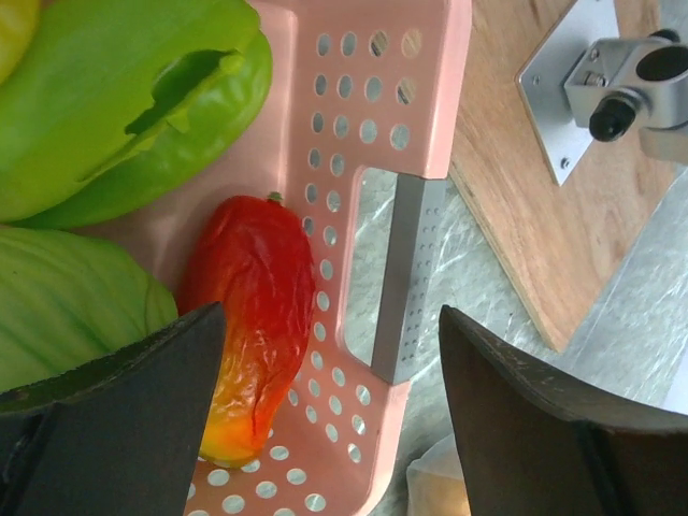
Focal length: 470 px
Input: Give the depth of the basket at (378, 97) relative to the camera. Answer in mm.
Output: ~161mm
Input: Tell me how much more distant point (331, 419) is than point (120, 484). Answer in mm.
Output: ~123mm
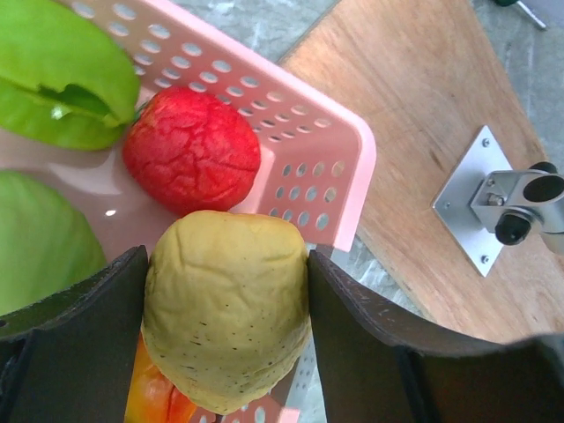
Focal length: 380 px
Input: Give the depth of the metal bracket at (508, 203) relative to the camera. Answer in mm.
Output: ~322mm
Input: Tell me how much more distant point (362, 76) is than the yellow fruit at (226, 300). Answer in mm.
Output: ~166mm
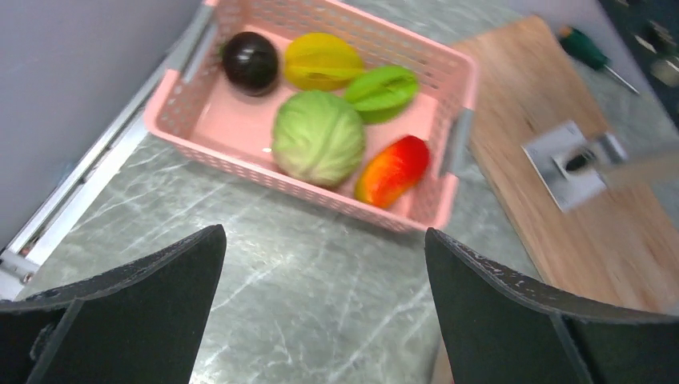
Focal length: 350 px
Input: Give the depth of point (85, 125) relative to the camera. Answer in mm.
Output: ~373mm
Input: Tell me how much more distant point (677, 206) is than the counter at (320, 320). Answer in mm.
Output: ~131mm
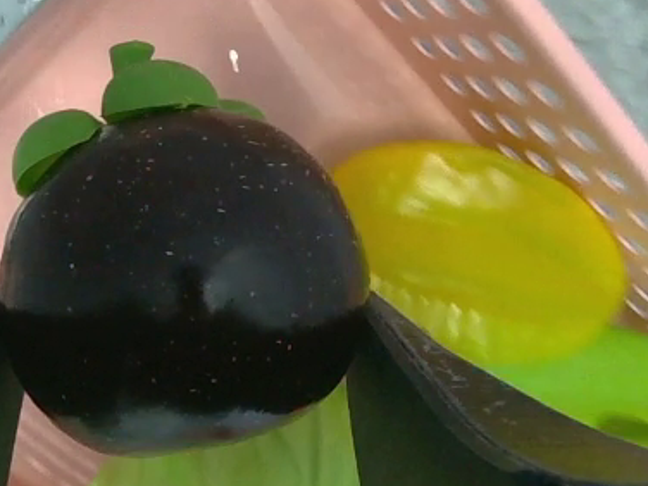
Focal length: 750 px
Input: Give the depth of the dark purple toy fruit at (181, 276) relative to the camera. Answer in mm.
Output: ~106mm
